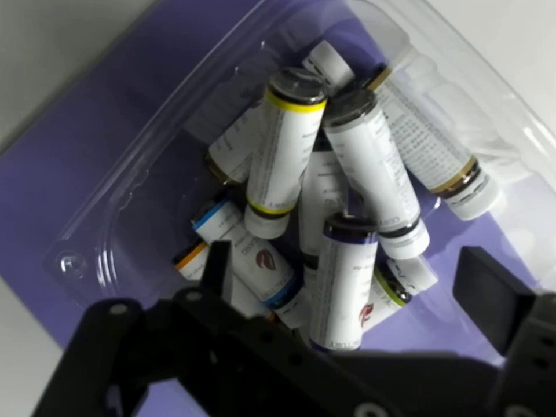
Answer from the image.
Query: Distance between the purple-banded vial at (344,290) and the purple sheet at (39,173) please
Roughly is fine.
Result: Around 184 mm, point to point.
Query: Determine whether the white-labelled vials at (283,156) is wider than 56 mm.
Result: no
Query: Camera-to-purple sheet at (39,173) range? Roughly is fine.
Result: That's 244 mm.
